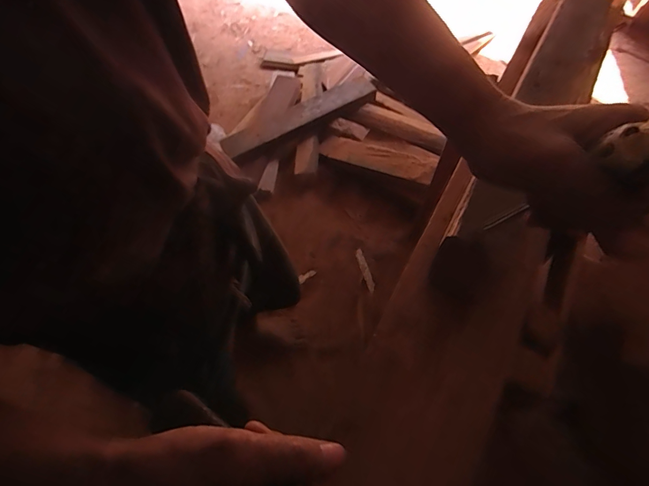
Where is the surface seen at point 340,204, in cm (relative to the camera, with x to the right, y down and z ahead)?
(6.0, -14.7, 140.8)

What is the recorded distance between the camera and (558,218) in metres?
0.251

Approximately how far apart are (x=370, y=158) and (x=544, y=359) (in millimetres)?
1019

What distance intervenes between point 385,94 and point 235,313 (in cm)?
130.2

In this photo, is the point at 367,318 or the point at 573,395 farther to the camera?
the point at 367,318

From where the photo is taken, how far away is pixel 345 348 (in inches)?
46.88

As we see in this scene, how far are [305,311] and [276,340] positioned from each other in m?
0.134

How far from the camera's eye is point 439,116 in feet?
0.917

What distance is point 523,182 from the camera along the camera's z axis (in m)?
0.256

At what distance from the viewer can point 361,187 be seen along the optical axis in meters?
1.379

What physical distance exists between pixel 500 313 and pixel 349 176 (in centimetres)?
101.2

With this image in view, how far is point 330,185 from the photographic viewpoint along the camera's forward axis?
142.3 centimetres

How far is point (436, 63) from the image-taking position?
264mm

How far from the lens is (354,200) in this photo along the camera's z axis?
1390 mm

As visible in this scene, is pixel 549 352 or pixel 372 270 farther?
pixel 372 270

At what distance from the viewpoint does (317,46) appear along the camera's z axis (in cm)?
188.2

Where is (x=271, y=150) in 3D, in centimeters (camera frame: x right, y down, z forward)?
(-21.1, -36.6, 147.1)

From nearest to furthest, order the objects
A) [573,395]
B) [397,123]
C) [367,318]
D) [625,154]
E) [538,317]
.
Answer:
[625,154]
[538,317]
[573,395]
[367,318]
[397,123]

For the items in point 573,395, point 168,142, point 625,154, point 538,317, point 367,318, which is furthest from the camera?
point 367,318

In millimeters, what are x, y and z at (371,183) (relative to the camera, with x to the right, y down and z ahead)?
(171, -218, 1359)

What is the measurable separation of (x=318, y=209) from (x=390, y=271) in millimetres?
360

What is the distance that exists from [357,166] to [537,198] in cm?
112.7

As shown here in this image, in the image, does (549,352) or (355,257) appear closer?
(549,352)
